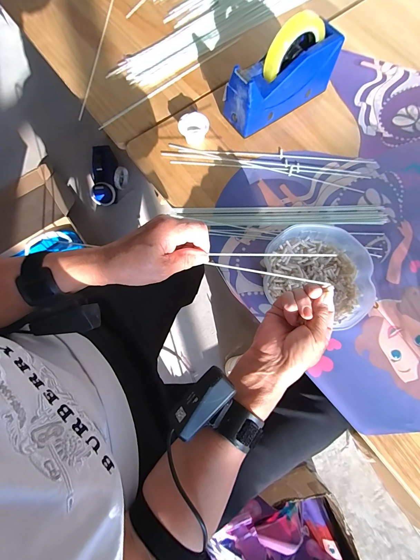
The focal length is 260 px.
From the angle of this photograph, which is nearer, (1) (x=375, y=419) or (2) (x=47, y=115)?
(1) (x=375, y=419)

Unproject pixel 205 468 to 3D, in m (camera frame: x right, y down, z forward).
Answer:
(-0.004, 0.179, 0.251)

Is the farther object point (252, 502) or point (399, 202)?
point (252, 502)

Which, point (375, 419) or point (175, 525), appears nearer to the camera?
point (175, 525)

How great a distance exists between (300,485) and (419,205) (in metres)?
0.72

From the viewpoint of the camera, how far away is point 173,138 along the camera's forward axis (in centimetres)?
50.1

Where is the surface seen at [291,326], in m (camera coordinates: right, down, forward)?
(0.094, 0.053, 0.305)

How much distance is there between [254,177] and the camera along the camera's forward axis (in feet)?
1.56

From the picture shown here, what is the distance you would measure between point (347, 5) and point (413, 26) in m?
0.16

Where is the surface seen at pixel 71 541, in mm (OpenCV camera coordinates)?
(-81, 153, 155)

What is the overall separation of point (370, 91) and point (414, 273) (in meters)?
0.38

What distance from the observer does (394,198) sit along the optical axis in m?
0.46

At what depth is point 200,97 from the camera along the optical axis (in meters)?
0.53

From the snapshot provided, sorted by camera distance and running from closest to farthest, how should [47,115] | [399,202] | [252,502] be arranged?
[399,202], [252,502], [47,115]

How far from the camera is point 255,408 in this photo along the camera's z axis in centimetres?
26.8

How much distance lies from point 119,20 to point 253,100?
1.465 feet

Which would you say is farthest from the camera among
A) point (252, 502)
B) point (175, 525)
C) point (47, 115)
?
point (47, 115)

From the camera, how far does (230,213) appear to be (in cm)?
45.5

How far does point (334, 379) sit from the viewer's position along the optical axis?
383 millimetres

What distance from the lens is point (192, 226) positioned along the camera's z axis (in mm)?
276

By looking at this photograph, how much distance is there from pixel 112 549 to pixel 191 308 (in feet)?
2.50

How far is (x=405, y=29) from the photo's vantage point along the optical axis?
0.56 metres

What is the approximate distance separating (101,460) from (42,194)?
3.734ft
